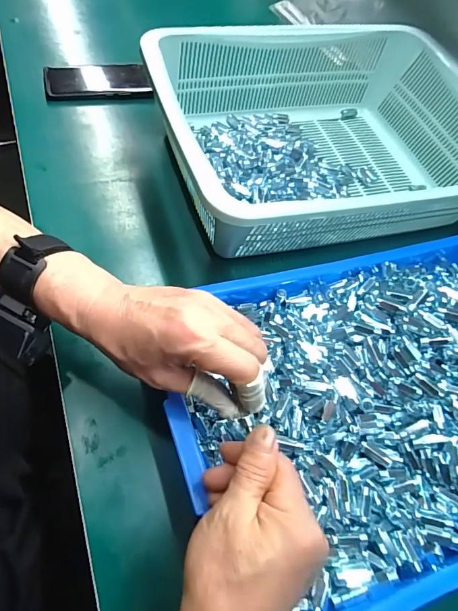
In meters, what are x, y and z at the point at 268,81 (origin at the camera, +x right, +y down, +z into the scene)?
(0.048, -0.326, 0.590)

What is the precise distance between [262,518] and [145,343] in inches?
5.00

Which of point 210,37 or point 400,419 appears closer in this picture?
point 400,419

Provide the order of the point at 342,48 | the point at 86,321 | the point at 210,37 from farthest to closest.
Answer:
1. the point at 342,48
2. the point at 210,37
3. the point at 86,321

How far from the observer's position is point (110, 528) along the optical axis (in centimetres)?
31.8

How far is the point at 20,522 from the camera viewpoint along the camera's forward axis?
1.255ft

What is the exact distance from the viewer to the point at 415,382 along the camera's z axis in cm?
40.5

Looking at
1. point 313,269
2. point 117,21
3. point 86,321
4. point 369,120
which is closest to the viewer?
point 86,321

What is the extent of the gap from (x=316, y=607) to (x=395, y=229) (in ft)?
1.357

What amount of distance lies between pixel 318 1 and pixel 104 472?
0.863m

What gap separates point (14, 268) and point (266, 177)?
1.088 ft

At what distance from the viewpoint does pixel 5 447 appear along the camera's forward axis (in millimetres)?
408

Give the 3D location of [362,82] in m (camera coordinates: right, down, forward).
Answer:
(0.196, -0.346, 0.655)

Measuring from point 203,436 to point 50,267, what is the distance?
7.51 inches

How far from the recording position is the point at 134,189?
0.497m

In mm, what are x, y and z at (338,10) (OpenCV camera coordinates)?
(183, -528, 744)

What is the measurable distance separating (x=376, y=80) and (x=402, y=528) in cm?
61.3

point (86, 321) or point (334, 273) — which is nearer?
point (86, 321)

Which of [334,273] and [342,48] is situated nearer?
[334,273]

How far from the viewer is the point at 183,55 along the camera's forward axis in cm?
51.2

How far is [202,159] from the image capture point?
0.382m

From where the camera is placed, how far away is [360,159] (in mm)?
628

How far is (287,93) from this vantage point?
62.2 centimetres
